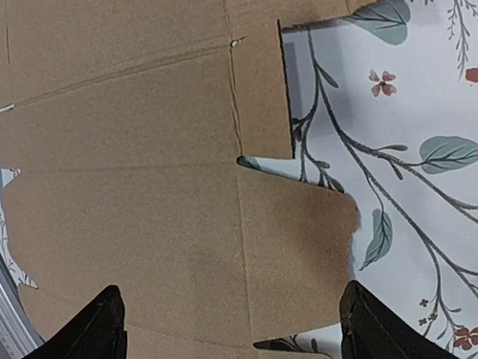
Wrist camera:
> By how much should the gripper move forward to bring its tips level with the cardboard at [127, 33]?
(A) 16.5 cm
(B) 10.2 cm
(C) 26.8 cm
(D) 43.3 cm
B
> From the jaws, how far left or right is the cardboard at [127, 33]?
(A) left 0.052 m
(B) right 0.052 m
A
